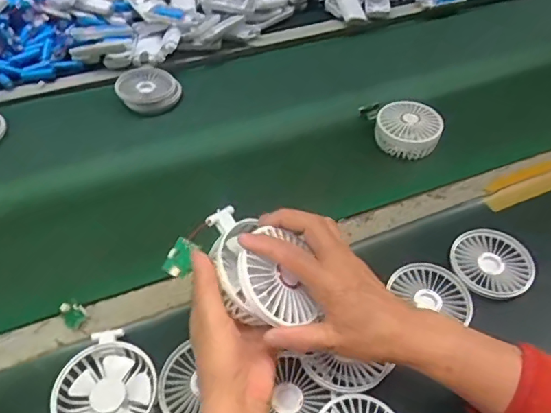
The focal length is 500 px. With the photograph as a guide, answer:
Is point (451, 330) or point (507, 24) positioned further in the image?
point (507, 24)

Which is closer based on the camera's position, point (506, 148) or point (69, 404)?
point (69, 404)

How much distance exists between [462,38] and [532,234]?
649 millimetres

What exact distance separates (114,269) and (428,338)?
435mm

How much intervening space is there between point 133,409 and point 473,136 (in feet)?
2.639

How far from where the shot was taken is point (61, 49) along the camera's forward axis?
0.783m

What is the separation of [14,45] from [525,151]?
3.125 ft

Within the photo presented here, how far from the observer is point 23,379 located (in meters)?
0.469

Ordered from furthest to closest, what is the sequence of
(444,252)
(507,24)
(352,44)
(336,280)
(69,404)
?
(507,24) > (352,44) > (444,252) > (69,404) > (336,280)

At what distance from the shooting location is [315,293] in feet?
1.297

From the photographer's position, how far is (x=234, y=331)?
1.247ft

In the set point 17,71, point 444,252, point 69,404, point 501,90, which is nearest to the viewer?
point 69,404

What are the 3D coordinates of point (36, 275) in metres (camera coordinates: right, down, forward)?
(-0.303, 0.088, 0.640)

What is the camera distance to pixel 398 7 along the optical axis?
93.4 centimetres

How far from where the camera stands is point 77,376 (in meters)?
0.466

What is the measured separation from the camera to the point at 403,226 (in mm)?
598

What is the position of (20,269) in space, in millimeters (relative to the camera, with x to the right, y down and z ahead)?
(-319, 80, 631)

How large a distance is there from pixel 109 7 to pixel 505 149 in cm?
79.0

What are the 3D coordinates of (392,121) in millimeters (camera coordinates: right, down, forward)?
(157, -114, 672)

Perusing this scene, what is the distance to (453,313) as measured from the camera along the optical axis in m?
0.523

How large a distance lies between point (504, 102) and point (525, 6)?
1.219ft

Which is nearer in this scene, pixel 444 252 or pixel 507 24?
pixel 444 252

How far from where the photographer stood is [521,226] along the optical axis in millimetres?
608
